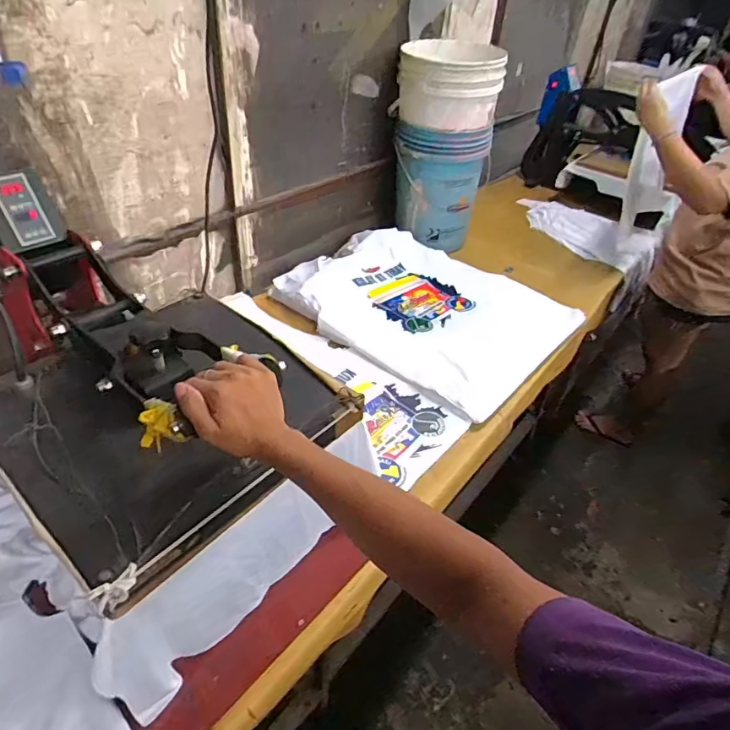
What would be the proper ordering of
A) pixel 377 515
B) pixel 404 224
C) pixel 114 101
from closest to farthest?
pixel 377 515, pixel 114 101, pixel 404 224

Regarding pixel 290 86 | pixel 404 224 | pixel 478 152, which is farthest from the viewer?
pixel 404 224

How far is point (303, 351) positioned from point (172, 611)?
2.299 feet

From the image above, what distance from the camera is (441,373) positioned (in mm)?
1128

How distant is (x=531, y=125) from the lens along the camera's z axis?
2.480 m

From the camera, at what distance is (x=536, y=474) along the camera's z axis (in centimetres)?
171.2

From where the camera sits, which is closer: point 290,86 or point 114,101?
point 114,101

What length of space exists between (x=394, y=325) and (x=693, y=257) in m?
0.828

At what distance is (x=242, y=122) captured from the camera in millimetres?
1171

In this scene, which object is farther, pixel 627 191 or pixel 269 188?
pixel 627 191

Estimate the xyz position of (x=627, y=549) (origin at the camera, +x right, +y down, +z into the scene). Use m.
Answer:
(0.810, 0.570, 1.544)

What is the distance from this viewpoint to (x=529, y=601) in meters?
0.376

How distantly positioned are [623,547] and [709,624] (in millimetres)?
287

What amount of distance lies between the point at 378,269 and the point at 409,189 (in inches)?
11.99

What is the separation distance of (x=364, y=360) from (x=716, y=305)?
96.7 centimetres

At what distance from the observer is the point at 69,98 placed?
2.869 feet

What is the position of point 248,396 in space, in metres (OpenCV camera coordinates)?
(-0.117, 0.032, 0.506)

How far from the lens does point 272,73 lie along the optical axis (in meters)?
1.245

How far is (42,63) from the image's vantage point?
2.689ft

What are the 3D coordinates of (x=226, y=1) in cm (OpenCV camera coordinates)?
(-28.6, -74.9, 103.0)

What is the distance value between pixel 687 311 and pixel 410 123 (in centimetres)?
96.3

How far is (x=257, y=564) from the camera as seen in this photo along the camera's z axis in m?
0.698
